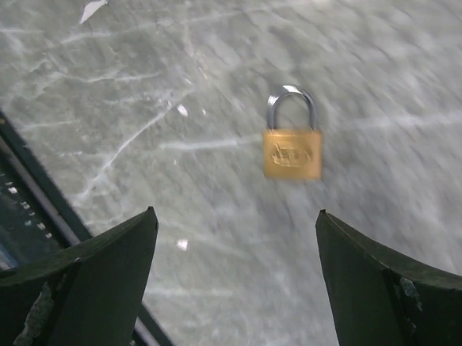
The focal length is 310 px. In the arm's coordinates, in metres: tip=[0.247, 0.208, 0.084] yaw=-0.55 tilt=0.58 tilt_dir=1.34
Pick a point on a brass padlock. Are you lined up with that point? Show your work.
Brass padlock: pixel (292, 154)
Going straight down, the gripper lands at: (261, 173)
Gap right in the image ≈ 0.021 m
Gap up in the image ≈ 0.016 m
Image right, in the arm's axes = (cos(yaw), sin(yaw)) = (cos(-0.55), sin(-0.55)) = (0.853, -0.523)
Image up, in the arm's axes = (-sin(yaw), cos(yaw)) = (0.523, 0.853)
Move = gap right × image right + gap up × image up = 0.021 × (0.853, -0.523) + 0.016 × (0.523, 0.853) = (0.026, 0.003) m
New position = tip + move = (0.247, 0.208) + (0.026, 0.003) = (0.273, 0.211) m
Length of the move = √(0.026² + 0.003²) = 0.026 m
Lined up (within 0.02 m)? 0.026 ≥ 0.02, so no
